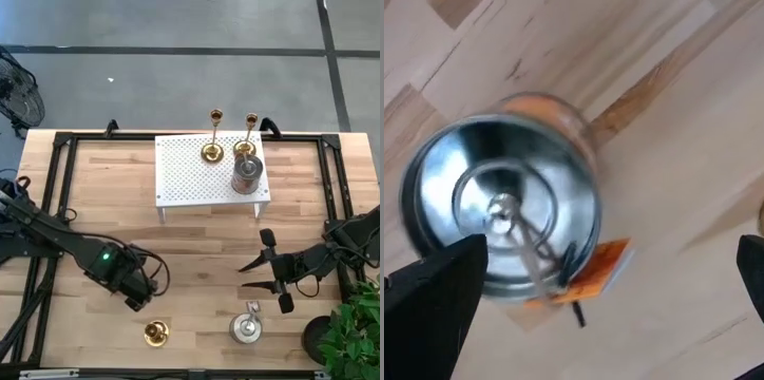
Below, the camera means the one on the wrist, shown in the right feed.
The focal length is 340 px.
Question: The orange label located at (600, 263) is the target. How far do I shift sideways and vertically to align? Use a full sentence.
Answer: Centering the claw on the orange label located at (600, 263) means moving it 0.2 cm left and 2.1 cm down.

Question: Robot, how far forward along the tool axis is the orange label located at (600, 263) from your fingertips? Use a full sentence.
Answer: Ignoring sideways offset, the orange label located at (600, 263) is ahead of the fingertips along the gripper's axis by 2.7 cm.

